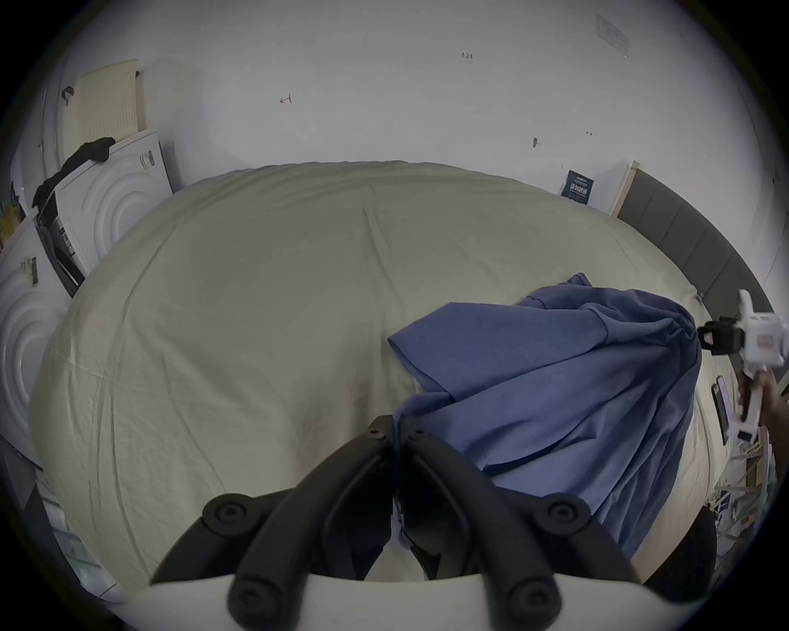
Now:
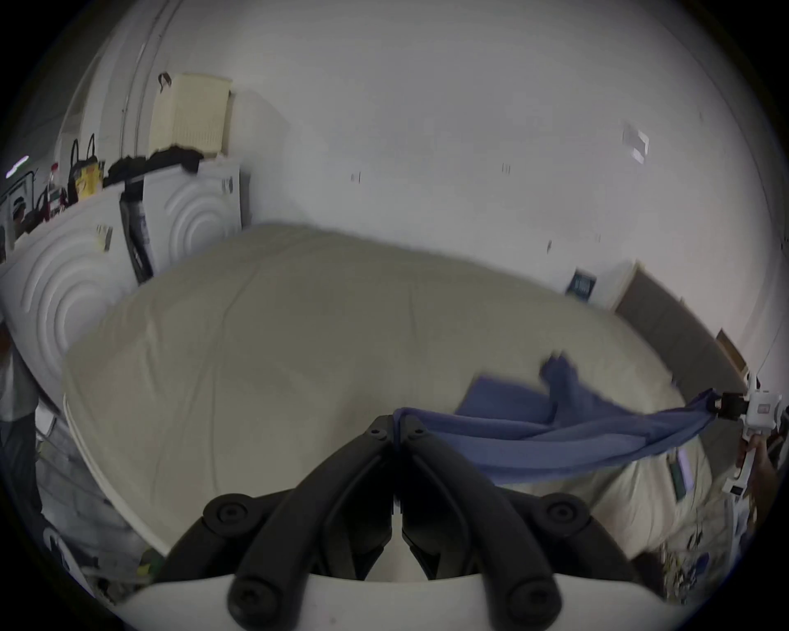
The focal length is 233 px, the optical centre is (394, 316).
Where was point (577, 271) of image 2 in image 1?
[571, 173]
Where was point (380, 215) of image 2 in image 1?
[322, 136]
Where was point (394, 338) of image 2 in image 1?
[334, 260]
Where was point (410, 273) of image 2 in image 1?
[362, 182]
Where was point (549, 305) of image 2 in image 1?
[549, 206]
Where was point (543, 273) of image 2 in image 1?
[531, 176]
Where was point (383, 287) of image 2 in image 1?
[322, 201]
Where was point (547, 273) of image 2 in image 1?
[536, 176]
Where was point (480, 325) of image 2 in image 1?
[469, 227]
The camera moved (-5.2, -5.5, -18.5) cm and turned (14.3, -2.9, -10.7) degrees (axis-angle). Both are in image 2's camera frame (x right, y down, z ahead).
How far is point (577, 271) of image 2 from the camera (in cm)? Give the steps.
Same point in image 1: (571, 173)
Lens distortion: too large to triangulate
Depth ≈ 100.2 cm
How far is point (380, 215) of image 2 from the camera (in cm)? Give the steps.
Same point in image 1: (322, 136)
Lens distortion: too large to triangulate
Depth ≈ 103.9 cm
